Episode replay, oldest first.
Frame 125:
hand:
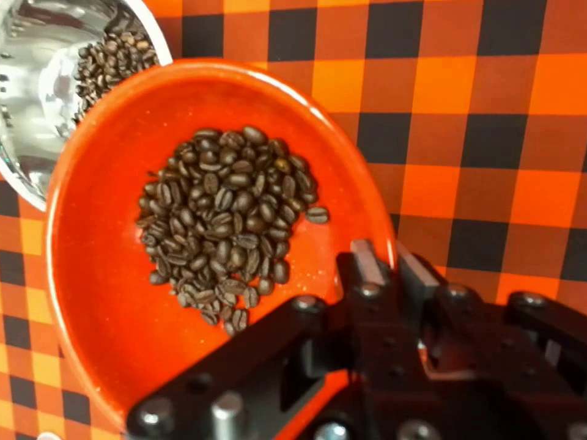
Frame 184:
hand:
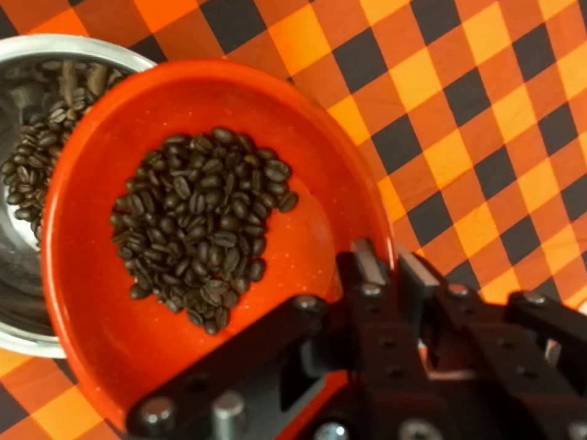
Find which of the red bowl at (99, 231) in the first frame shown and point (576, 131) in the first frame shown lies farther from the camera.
Point (576, 131) in the first frame shown
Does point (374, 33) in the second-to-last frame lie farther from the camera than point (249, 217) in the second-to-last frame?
Yes
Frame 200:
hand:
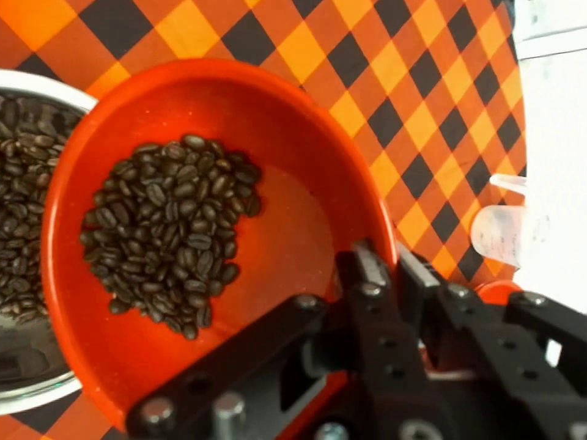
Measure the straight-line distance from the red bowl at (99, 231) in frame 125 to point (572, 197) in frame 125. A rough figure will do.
32 centimeters
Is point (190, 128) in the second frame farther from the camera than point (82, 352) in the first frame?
Yes
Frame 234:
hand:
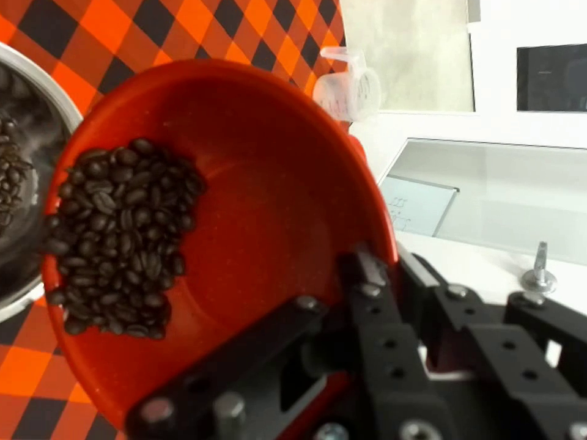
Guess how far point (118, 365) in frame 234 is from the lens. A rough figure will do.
20 centimeters
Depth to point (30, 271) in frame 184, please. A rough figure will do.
33 centimeters
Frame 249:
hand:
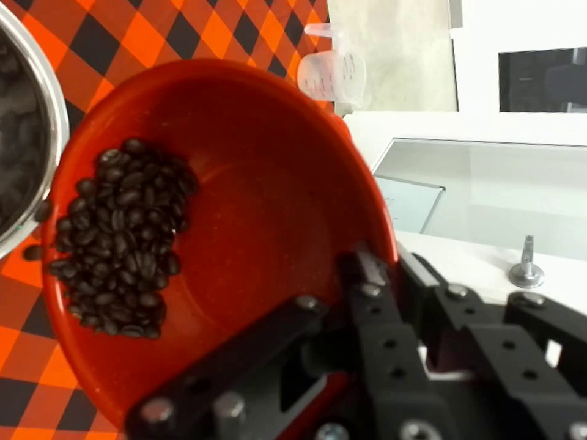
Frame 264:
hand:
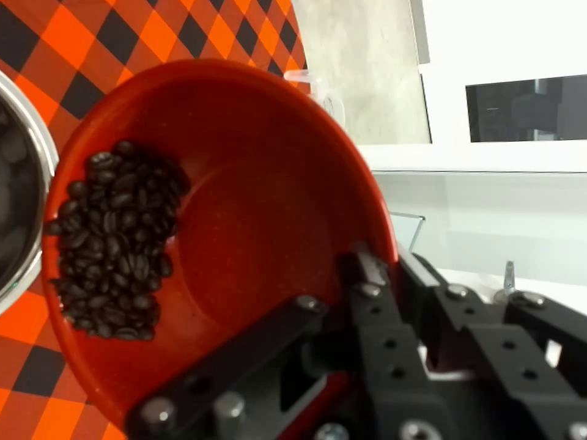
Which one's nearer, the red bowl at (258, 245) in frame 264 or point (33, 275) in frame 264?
The red bowl at (258, 245) in frame 264
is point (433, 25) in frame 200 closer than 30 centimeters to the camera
No
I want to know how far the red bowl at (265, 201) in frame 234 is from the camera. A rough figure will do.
21 centimeters
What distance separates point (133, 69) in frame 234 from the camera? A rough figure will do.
45 centimeters
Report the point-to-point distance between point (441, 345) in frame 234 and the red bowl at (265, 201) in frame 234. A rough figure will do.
11 centimeters
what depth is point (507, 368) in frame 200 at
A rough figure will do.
9 centimeters
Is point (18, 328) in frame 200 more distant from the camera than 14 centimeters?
Yes
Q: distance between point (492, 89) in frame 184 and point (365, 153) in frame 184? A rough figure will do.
14 centimeters
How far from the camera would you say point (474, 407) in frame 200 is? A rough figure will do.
9 centimeters
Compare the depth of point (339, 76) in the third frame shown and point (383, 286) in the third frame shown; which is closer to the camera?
Point (383, 286) in the third frame shown
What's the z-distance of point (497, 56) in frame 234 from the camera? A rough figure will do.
321 centimeters
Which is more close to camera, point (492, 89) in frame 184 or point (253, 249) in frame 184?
Point (253, 249) in frame 184
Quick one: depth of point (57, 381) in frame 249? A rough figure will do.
43 centimeters
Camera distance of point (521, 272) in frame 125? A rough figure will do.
35 centimeters
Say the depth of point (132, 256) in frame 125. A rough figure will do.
21 centimeters
